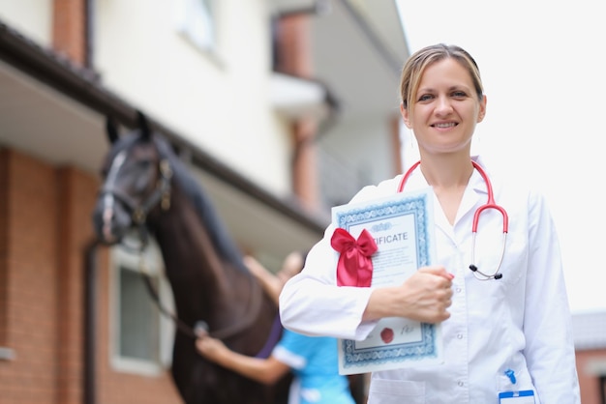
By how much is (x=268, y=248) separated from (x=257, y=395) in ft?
26.2

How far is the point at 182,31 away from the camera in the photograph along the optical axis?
35.6ft

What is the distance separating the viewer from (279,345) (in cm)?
495

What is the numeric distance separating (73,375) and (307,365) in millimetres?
4102

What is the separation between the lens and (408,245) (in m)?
2.11

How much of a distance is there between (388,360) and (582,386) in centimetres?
2770

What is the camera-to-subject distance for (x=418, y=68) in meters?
2.23

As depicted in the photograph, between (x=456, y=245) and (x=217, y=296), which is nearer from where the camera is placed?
(x=456, y=245)

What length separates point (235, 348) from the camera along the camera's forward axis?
213 inches

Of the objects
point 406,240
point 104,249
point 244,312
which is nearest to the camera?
point 406,240

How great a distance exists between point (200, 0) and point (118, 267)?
12.8 ft

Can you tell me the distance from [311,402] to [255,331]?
0.95m

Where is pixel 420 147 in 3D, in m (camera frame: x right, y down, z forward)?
(0.28, -0.13, 2.33)

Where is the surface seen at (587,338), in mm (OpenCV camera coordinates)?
(8464, 4081, 29531)

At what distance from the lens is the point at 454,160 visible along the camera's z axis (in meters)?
2.30

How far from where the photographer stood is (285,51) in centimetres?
1477

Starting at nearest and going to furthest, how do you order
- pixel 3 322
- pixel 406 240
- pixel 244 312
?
1. pixel 406 240
2. pixel 244 312
3. pixel 3 322

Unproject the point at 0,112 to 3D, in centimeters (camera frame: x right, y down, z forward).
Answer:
(-224, -66, 733)

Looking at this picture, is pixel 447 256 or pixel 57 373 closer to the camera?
pixel 447 256

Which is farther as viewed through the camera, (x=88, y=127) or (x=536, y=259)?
(x=88, y=127)

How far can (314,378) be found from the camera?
473 cm

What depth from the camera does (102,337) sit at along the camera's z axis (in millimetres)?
8953

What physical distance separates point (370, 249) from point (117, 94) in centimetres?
578
